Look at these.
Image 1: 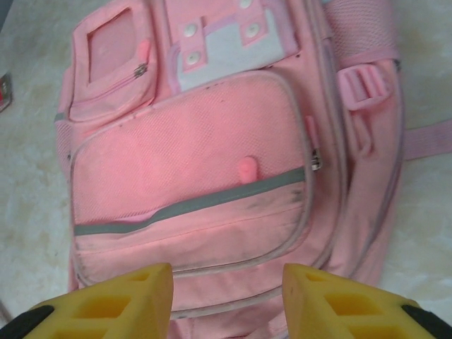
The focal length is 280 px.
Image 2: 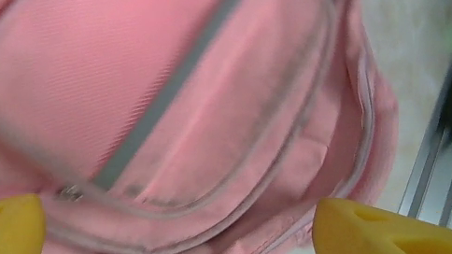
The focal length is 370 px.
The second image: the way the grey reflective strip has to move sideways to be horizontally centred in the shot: right.
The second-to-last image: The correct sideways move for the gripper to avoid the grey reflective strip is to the left.
